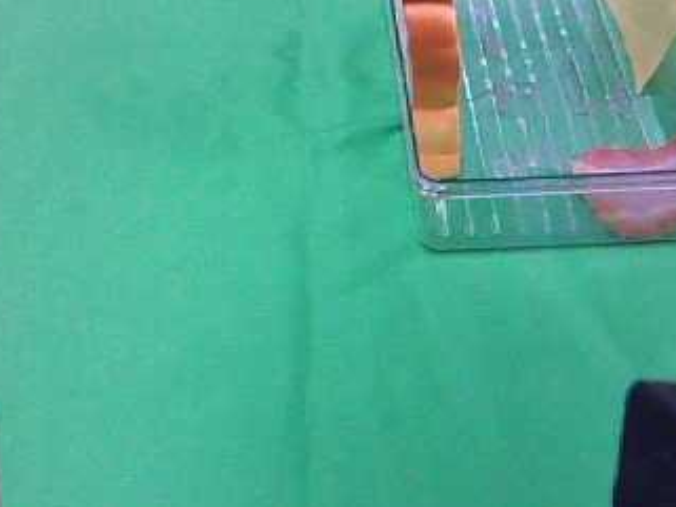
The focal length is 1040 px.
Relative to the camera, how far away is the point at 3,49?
1.715 ft

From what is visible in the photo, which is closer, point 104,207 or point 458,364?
point 458,364

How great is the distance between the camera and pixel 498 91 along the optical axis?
0.506 metres

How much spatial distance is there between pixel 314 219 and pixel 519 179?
93 millimetres

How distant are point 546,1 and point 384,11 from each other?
3.38 inches

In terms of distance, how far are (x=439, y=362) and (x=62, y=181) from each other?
0.190 m

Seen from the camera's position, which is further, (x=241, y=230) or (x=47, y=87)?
(x=47, y=87)

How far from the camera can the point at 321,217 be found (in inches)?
18.05

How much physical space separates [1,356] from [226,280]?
0.312 feet

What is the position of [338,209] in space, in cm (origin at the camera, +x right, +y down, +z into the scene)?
(0.0, -2.0, 46.1)

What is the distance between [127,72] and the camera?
0.513 meters

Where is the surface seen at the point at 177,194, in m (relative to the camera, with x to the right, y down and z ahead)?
(-0.072, -0.027, 0.465)

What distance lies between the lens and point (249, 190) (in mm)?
467

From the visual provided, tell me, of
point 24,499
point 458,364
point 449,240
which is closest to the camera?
point 24,499

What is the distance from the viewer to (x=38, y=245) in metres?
0.448

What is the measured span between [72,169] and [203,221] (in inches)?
2.76

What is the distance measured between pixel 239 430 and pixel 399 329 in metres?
0.077

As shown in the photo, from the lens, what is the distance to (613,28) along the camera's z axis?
0.532 m

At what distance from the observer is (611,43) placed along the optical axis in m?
0.527

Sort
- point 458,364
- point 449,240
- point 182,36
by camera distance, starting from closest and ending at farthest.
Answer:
point 458,364 → point 449,240 → point 182,36

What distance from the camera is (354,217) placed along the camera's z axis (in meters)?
0.459

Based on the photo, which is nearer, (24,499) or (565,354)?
(24,499)

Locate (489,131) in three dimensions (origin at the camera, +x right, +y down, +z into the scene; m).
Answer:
(0.071, -0.058, 0.490)
